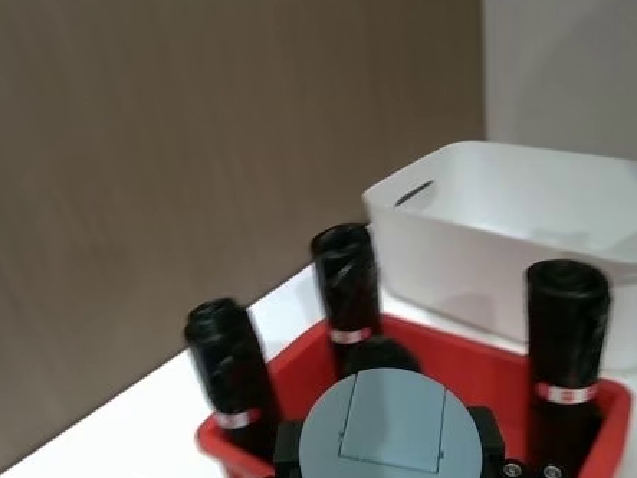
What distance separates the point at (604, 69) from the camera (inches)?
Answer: 31.0 inches
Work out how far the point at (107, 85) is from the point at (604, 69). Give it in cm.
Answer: 67.0 centimetres
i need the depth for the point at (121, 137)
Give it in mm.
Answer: 501 millimetres
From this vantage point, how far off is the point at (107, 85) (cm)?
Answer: 48.4 centimetres
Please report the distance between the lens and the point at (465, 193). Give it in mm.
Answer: 686 millimetres
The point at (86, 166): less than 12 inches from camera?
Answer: no
